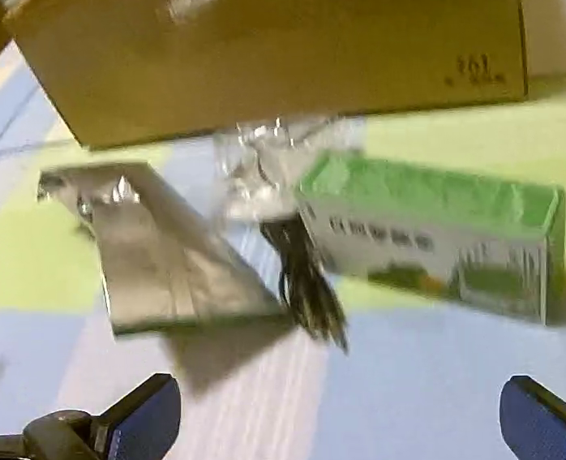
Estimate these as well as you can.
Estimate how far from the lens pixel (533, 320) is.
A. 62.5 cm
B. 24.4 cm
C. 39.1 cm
B
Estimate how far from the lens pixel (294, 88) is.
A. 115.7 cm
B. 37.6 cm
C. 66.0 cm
B
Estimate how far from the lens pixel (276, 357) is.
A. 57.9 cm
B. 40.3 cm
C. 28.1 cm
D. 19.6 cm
C
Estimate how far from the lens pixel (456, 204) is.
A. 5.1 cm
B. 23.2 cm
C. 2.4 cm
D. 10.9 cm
B
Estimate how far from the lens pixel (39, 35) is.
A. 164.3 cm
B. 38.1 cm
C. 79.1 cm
B
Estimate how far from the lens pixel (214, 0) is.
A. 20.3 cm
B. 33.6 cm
B
